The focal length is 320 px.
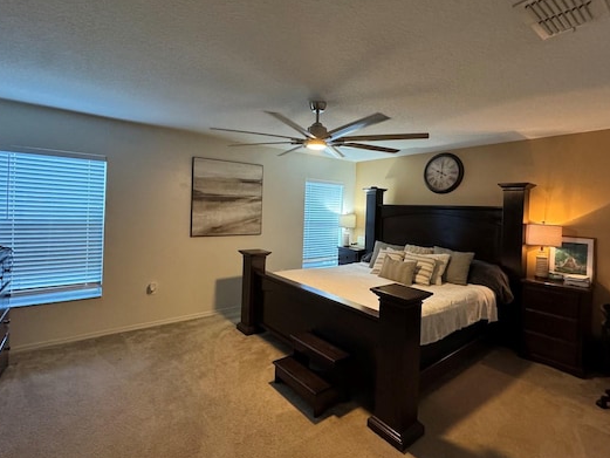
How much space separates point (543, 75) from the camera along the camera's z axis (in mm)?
2037

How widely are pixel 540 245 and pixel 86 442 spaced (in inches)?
169

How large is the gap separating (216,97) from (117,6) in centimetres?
121

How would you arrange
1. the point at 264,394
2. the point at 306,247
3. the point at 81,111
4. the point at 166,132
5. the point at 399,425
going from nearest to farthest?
the point at 399,425 → the point at 264,394 → the point at 81,111 → the point at 166,132 → the point at 306,247

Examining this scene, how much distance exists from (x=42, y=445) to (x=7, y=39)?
2.42 meters

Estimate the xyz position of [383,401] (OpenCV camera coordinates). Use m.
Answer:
(0.53, 1.15, 2.26)

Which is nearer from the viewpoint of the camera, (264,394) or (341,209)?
(264,394)

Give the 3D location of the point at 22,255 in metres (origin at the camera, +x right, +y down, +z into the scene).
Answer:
(-2.77, 0.25, 3.15)

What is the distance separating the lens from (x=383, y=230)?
16.7 feet

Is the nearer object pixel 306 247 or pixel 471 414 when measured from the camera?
pixel 471 414

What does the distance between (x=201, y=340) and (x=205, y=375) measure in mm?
745

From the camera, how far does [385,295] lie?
7.19 feet

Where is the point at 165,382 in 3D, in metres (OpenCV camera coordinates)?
(-1.17, 1.27, 2.76)

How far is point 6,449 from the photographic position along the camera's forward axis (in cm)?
199

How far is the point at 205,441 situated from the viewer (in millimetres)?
2135

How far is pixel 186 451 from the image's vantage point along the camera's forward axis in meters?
2.05

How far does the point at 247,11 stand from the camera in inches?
57.1

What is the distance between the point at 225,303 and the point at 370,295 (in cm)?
228

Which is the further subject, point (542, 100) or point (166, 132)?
point (166, 132)

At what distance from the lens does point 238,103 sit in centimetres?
277

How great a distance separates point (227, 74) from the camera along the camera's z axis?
85.4 inches

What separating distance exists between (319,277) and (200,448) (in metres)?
1.97

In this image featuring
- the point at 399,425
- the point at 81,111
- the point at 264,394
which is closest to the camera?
the point at 399,425
